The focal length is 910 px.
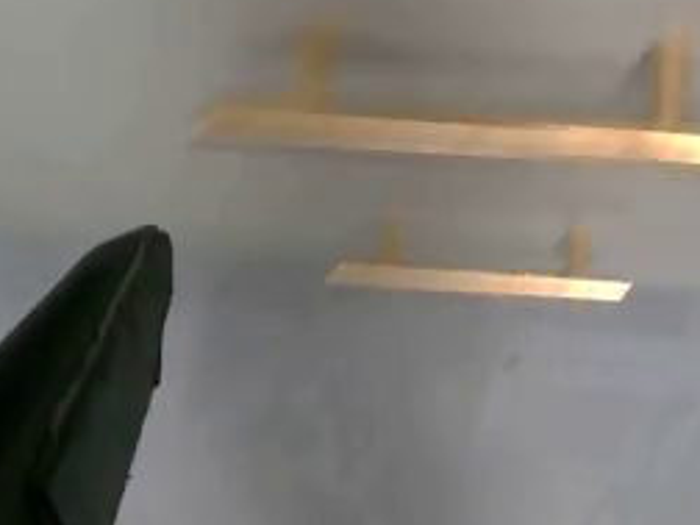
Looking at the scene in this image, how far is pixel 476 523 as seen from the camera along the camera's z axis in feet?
2.011

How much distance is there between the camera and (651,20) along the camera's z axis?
237 mm

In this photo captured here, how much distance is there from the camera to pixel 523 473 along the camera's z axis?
0.617 m

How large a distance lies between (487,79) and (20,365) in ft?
0.688

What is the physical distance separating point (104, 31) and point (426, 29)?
0.322 ft

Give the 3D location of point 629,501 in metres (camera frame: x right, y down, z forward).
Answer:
(0.191, 0.164, 0.600)

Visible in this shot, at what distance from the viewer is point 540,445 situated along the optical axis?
0.621 meters

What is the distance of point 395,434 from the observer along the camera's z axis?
2.095 feet

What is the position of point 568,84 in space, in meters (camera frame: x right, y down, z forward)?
(0.069, -0.056, 0.280)

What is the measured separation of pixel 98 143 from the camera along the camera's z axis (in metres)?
0.384

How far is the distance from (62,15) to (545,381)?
45.9cm

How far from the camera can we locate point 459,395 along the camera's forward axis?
646mm

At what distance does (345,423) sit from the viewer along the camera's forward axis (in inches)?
25.44

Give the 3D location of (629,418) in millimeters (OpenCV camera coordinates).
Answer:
(197, 110, 619)

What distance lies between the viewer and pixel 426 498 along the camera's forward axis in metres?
0.623
